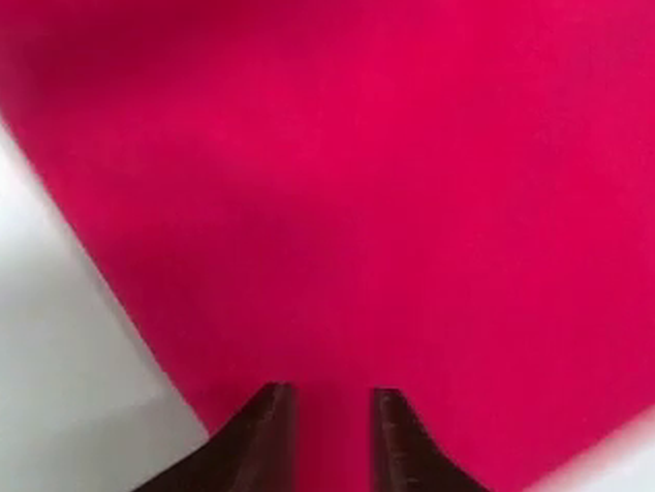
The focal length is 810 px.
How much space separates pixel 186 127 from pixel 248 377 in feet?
0.188

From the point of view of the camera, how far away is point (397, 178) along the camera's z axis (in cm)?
18.5

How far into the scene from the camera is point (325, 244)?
0.603 ft

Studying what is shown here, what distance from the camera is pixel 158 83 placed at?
16.7cm

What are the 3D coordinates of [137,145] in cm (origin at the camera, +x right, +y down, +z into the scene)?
(-3.9, -2.0, 16.9)

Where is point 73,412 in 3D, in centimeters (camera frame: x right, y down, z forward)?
(-5.5, 3.6, 17.6)

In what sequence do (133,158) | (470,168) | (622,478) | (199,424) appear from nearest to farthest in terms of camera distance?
(199,424)
(133,158)
(470,168)
(622,478)

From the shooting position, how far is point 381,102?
0.181 metres

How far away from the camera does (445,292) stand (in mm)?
195

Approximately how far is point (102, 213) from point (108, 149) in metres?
0.013

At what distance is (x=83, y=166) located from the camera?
16.7 cm

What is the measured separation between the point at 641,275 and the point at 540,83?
59 mm

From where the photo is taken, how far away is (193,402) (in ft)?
0.600

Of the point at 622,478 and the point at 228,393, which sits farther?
the point at 622,478

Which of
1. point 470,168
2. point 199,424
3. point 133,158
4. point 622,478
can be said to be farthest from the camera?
point 622,478

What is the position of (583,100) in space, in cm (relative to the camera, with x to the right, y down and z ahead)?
(6.1, -3.5, 19.5)

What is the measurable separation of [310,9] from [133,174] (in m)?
0.050

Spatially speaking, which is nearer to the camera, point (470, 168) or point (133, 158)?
point (133, 158)

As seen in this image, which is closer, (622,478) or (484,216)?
(484,216)

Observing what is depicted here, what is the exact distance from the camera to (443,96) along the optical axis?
0.184 metres

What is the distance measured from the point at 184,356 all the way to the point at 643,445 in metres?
0.131

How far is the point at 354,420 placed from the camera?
19.4cm

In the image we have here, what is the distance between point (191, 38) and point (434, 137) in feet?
0.188
